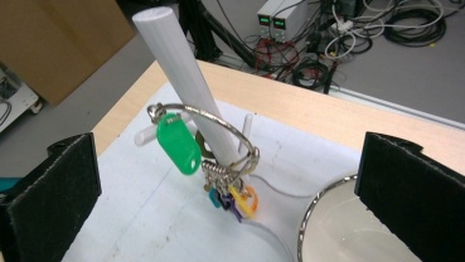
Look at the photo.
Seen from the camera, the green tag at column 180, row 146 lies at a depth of 16.8 centimeters.
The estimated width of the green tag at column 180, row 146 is 2.0 centimeters.
